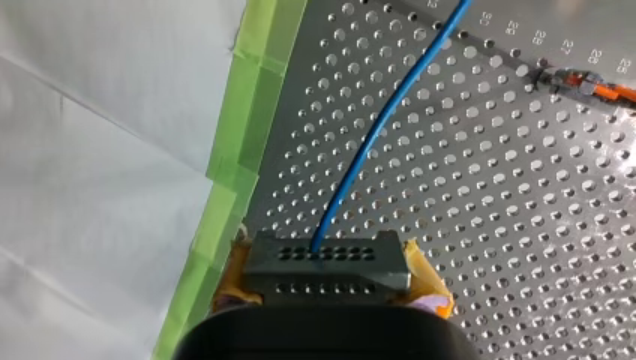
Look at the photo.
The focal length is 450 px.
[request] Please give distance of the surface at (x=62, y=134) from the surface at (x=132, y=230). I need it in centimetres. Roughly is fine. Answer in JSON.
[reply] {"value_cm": 13}
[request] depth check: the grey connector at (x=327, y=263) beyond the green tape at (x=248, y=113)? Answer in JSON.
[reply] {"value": false}
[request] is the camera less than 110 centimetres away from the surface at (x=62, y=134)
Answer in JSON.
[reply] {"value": true}
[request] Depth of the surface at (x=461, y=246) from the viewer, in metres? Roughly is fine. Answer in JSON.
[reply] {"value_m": 0.38}
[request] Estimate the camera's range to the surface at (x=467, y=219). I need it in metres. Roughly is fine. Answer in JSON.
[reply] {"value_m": 0.37}
